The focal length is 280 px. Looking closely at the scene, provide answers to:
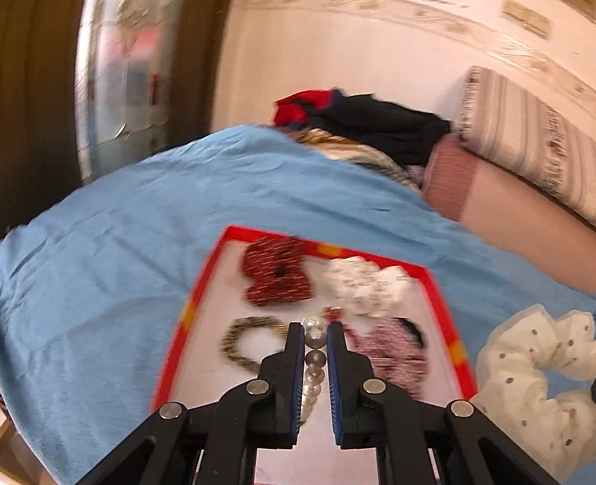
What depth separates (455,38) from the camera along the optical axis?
24.65 inches

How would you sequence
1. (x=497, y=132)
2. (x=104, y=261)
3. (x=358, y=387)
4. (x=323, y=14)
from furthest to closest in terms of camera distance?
(x=323, y=14) > (x=497, y=132) > (x=104, y=261) > (x=358, y=387)

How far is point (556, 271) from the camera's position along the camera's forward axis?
0.511m

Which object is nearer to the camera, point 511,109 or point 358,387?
point 358,387

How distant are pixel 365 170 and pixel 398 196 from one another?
3.94 inches

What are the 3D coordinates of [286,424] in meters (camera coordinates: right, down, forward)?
(-0.004, 0.050, 0.066)

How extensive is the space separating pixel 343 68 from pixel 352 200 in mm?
617

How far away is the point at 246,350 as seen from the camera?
0.226 m

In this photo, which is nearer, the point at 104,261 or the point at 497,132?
the point at 104,261

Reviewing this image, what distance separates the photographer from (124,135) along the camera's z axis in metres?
0.753

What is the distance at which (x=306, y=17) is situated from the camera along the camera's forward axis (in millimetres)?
798

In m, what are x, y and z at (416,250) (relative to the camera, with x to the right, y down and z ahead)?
(0.191, 0.011, 0.432)

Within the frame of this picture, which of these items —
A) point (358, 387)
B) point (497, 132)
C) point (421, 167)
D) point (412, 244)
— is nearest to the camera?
point (358, 387)

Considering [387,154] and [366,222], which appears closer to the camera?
[366,222]

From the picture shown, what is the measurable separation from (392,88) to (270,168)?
1.852 feet

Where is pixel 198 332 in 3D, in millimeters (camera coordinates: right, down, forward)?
(-90, 79, 232)

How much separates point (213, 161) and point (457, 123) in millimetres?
555

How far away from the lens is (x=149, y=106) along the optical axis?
0.790 metres

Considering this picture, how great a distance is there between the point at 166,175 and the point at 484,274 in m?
0.600

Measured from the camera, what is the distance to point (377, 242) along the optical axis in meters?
0.429

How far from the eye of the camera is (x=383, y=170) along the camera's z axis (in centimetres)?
64.8

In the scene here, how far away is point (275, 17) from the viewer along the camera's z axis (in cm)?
84.1

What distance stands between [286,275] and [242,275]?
0.176 feet
